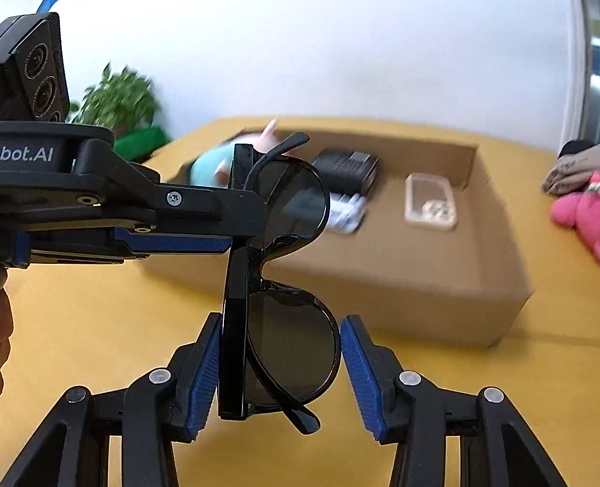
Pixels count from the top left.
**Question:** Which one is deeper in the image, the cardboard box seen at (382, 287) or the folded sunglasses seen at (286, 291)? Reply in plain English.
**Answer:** Comparing how far the folded sunglasses seen at (286, 291) and the cardboard box seen at (382, 287) are from the camera, the farther is the cardboard box.

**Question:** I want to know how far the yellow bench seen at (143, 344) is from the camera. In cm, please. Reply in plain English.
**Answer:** From the look of it, the yellow bench seen at (143, 344) is 26.3 cm from the camera.

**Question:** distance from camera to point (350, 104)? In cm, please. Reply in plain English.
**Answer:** In this image, the depth of point (350, 104) is roughly 89.9 cm.

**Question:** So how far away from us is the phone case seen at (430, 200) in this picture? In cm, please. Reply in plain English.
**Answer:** From the viewpoint of this photo, the phone case seen at (430, 200) is 41.3 cm away.

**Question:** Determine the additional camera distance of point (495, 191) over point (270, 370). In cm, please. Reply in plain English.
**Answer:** Compared with point (270, 370), point (495, 191) is farther from the lens by 18.8 cm.

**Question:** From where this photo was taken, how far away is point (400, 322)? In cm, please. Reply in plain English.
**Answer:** In camera coordinates, point (400, 322) has a depth of 23.7 cm.

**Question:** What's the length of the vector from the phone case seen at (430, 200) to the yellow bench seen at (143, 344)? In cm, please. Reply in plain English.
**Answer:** In the real scene, the phone case seen at (430, 200) and the yellow bench seen at (143, 344) are separated by 42.7 cm, point to point.

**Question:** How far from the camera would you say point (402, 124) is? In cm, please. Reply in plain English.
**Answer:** The depth of point (402, 124) is 85.0 cm.

